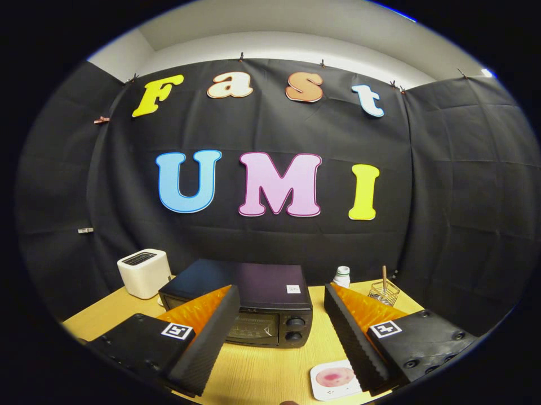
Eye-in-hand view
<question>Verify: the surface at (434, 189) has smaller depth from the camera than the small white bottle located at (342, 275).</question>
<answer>no</answer>
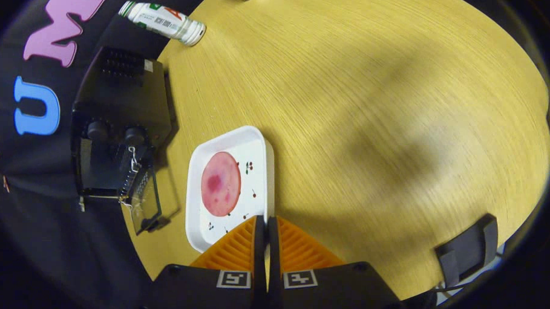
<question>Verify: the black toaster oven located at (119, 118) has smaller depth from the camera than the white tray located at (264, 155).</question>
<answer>no</answer>
